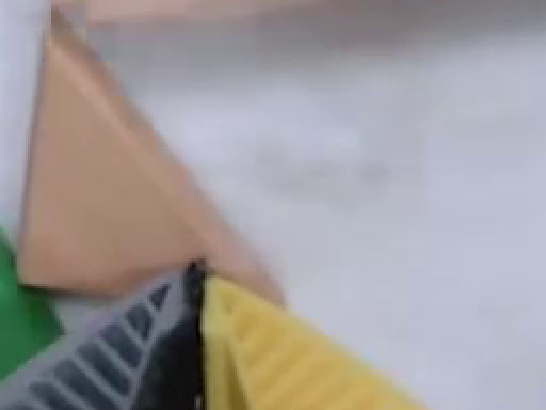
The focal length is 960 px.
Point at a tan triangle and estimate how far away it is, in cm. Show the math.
Position in the image: (101, 182)
Opposite edges: (19, 272), (169, 152)
Span in pixels = sqrt((169 - 19)^2 + (272 - 152)^2) = 192 px
Real span: about 2.4 cm
Depth = focal length * real span / span in pixels = 960 * 2.4 / 192 = 12.0 cm
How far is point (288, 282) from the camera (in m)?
0.12
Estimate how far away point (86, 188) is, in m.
0.12
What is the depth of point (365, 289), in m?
0.13
